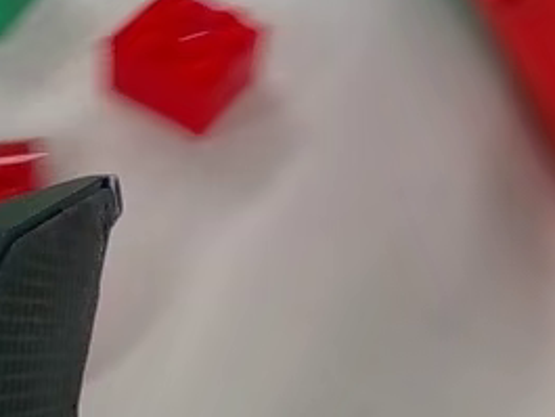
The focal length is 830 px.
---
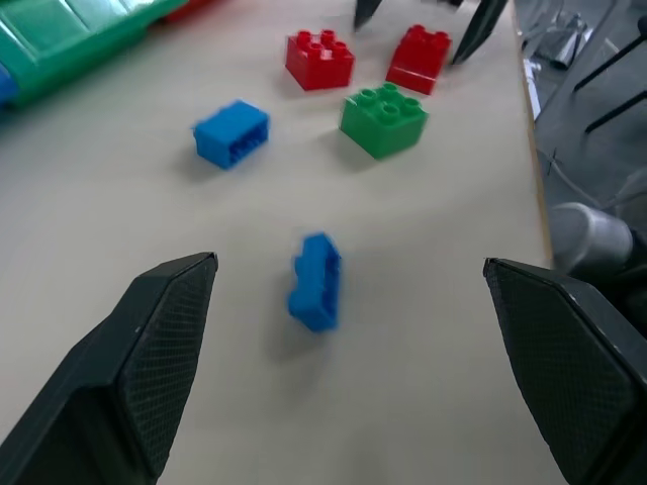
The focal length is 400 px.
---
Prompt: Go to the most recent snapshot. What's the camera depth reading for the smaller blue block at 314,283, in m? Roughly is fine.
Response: 0.13 m

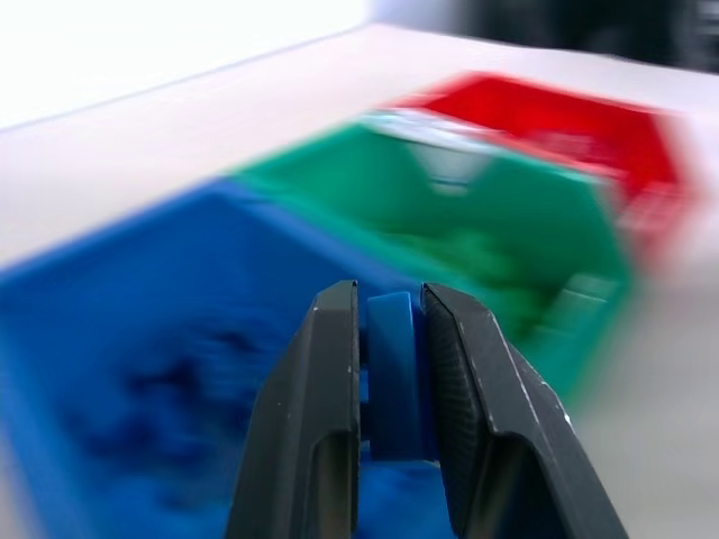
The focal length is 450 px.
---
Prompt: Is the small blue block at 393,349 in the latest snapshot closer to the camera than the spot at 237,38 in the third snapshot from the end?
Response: Yes

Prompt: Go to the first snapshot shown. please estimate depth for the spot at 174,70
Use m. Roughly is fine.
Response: 0.22 m

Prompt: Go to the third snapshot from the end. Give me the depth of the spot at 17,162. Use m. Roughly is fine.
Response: 0.20 m

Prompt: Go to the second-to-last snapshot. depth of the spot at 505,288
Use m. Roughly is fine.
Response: 0.09 m

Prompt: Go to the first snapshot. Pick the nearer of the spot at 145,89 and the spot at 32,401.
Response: The spot at 32,401

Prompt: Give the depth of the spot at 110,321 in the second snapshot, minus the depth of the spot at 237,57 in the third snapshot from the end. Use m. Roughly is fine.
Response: -0.16 m

